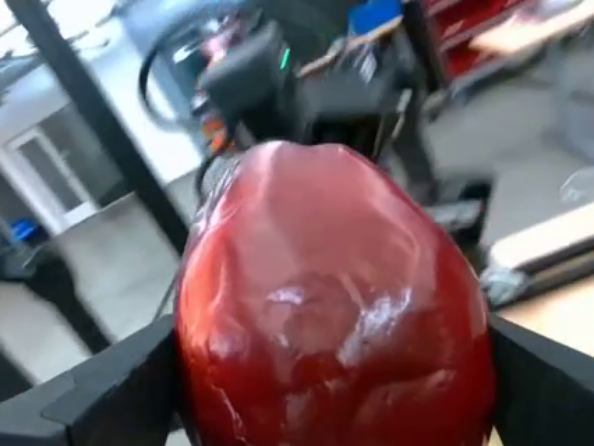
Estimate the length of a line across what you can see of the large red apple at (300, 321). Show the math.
Actual size: about 5.9 cm
Opposite edges: (177, 321), (485, 321)
Size in pixels = 485 - 177 = 308 px
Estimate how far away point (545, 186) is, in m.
2.444
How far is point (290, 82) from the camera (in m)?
0.296
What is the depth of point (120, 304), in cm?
385.2
